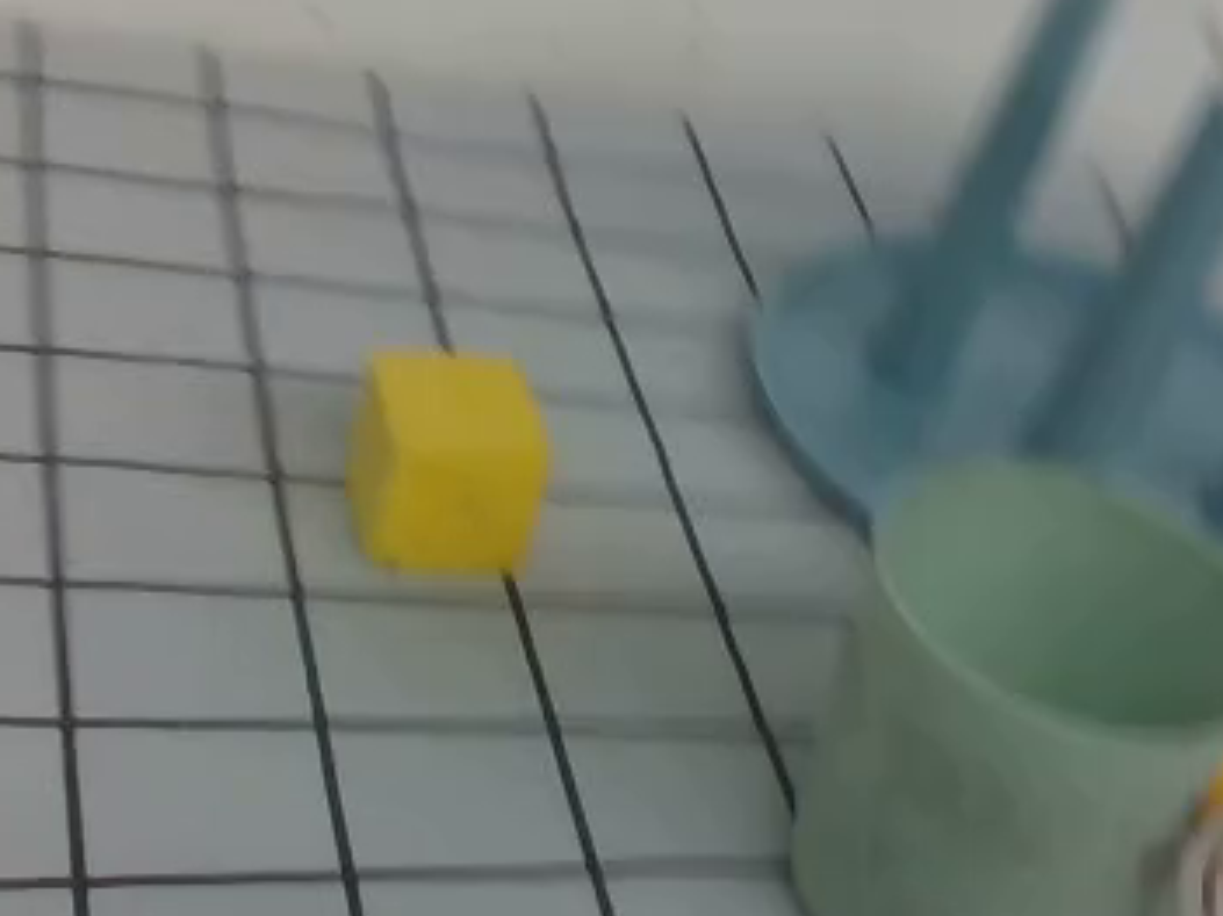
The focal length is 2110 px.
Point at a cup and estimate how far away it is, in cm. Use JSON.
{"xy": [1064, 653], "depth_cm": 44.3}
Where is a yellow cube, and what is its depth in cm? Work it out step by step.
Location: (451, 440)
Endpoints: (449, 356), (449, 569)
Apparent span = 569 - 356 = 213 px
Actual span ~ 4.9 cm
Distance from the camera = focal length * actual span / apparent span = 2110 * 4.9 / 213 = 48.5 cm
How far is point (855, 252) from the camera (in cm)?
66.0
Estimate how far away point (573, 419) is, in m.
0.565
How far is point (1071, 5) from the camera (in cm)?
53.0
